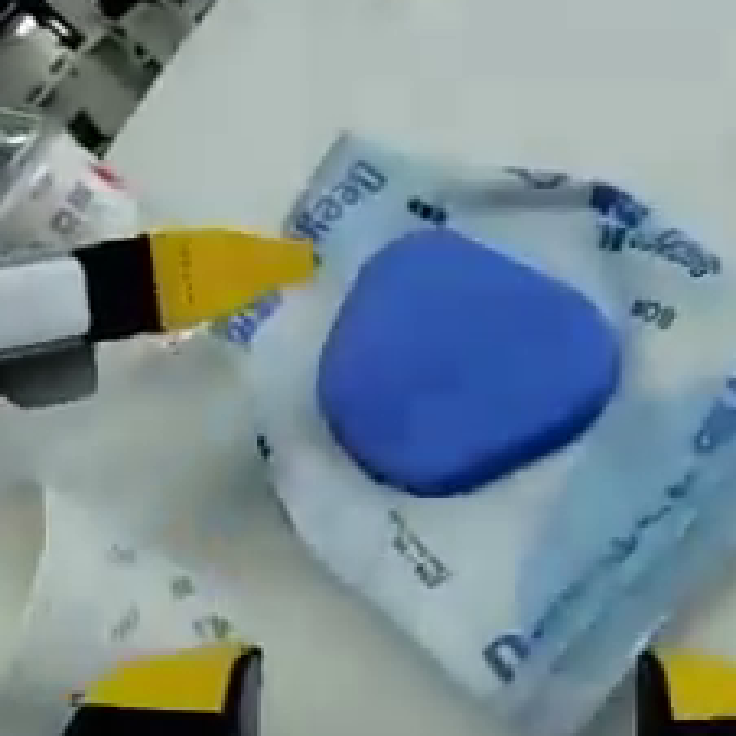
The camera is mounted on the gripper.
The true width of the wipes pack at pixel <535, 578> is 13 cm.
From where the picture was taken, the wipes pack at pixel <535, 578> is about 14 cm away.
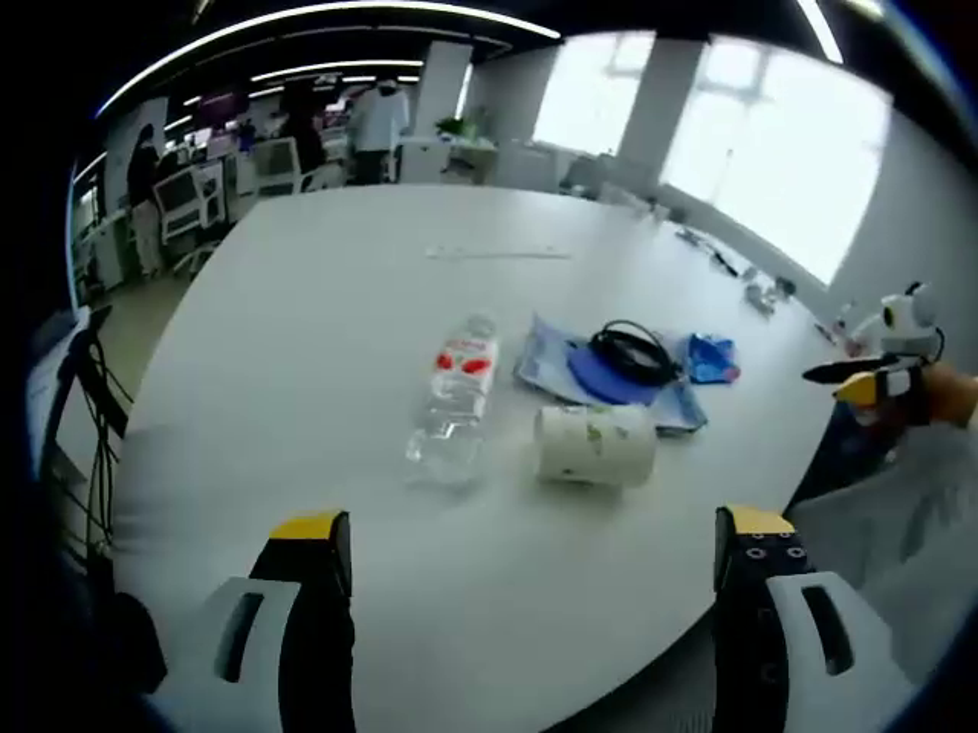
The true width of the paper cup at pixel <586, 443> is 5 cm.
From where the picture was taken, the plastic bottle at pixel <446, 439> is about 21 cm away.
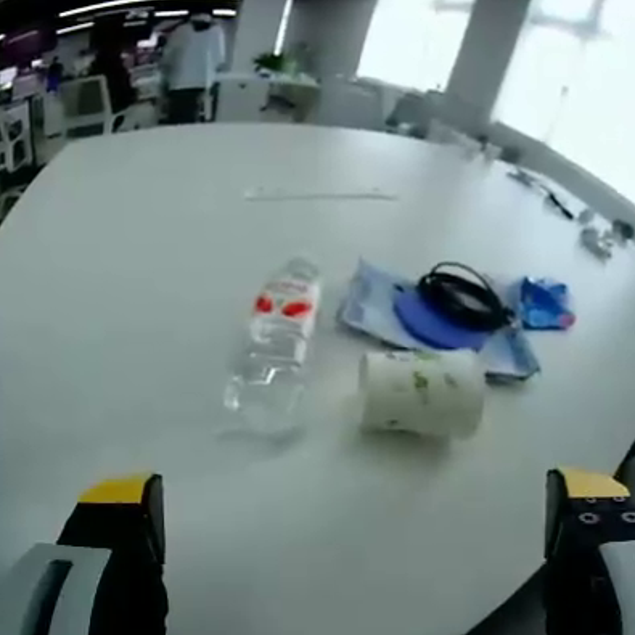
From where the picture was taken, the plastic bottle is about 22 cm away.
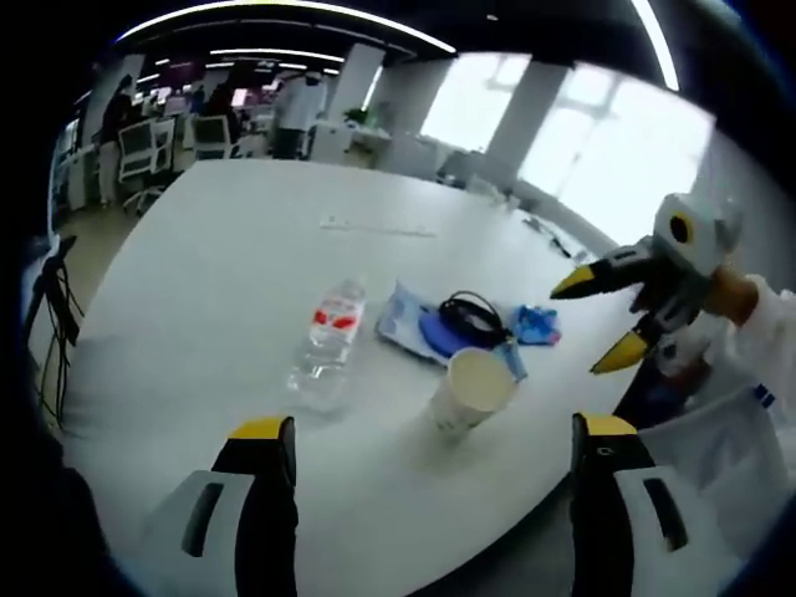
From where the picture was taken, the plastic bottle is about 21 cm away.
